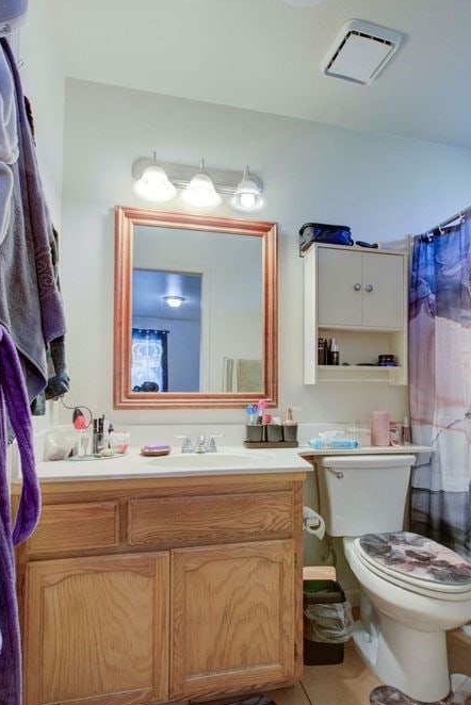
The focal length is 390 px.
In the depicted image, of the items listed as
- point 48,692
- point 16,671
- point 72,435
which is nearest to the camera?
point 16,671

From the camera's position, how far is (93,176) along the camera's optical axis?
1.80 metres

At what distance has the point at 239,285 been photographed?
1.89 meters

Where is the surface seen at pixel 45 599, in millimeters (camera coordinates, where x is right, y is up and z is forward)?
(-571, -745, 1167)

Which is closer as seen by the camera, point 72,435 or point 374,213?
point 72,435

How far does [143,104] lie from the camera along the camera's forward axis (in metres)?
1.88

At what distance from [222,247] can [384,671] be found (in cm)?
189

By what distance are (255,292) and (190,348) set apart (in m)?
0.42

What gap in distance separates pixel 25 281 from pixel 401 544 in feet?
5.18

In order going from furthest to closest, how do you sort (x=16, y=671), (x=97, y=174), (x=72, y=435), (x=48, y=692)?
(x=97, y=174)
(x=72, y=435)
(x=48, y=692)
(x=16, y=671)

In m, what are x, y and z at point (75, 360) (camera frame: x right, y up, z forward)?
(-0.70, -0.04, 1.73)

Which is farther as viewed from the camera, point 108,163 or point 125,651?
point 108,163

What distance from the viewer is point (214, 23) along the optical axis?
1.53 meters

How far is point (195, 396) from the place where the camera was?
1.80 m

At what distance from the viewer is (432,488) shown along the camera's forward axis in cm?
180

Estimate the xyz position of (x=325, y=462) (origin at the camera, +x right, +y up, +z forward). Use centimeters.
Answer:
(39, -48, 165)

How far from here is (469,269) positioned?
166cm

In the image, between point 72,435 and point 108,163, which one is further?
point 108,163

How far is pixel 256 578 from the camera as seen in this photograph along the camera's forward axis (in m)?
1.28

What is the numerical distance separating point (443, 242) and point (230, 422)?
4.41 ft

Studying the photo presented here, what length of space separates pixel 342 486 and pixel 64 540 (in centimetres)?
109

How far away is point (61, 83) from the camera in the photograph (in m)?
1.74

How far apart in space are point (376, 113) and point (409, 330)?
109cm
